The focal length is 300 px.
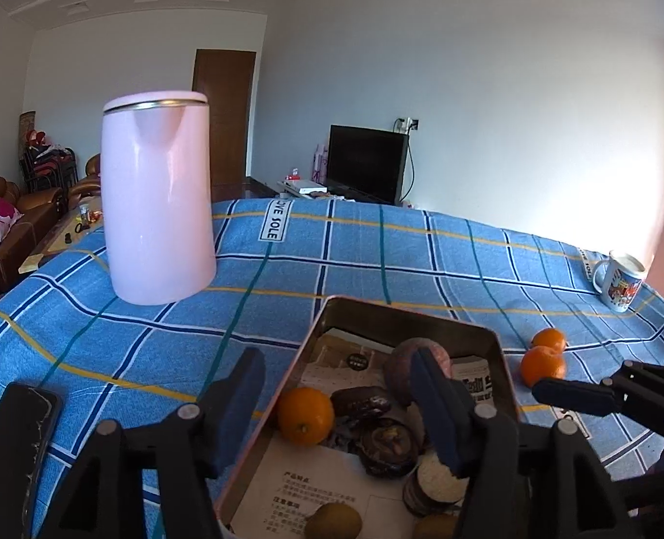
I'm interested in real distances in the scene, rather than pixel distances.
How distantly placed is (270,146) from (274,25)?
5.962 feet

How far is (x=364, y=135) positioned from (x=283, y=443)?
1880 millimetres

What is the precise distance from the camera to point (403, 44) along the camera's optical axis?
4.918 ft

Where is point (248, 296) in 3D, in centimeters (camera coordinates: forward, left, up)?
(30.8, 8.9, -2.9)

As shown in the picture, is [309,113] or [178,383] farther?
[309,113]

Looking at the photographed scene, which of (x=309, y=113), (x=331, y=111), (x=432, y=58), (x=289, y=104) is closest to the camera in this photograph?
(x=432, y=58)

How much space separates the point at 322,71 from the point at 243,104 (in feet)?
6.275

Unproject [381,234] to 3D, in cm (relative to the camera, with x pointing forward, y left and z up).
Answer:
(43.0, -7.3, 5.1)

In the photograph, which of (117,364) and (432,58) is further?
(432,58)

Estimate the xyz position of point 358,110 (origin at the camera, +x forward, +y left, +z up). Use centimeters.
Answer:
(202.0, -19.6, 120.3)

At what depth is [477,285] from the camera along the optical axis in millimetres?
390

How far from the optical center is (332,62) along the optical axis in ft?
7.063

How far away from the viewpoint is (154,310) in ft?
0.868

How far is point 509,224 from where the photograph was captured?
1.245 meters

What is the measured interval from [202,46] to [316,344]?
4.435 m

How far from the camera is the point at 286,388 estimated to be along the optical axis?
16.5 centimetres

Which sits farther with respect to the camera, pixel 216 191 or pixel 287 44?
pixel 216 191

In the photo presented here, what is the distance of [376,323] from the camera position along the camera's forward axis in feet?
0.822

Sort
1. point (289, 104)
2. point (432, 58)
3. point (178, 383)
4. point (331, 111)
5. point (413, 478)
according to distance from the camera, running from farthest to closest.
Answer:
point (289, 104), point (331, 111), point (432, 58), point (178, 383), point (413, 478)

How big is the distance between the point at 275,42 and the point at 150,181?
13.311 feet

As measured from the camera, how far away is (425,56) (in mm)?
1397

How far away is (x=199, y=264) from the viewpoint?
1.006 ft

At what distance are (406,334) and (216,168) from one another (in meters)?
4.335
